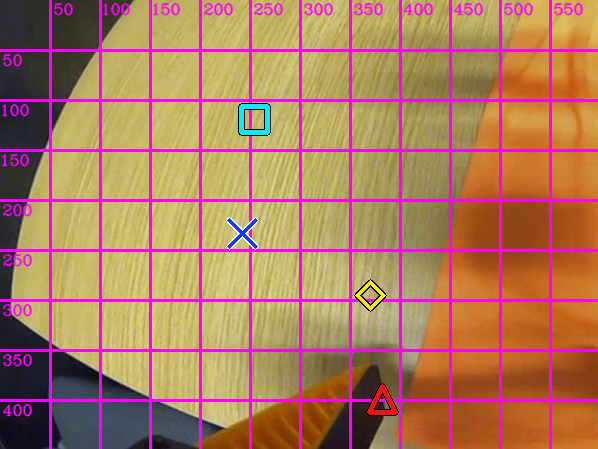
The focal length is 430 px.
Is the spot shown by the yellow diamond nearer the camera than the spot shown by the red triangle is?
No

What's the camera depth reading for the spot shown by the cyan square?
0.245 metres

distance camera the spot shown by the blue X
0.226 metres

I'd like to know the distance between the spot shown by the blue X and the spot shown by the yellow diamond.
0.079 metres

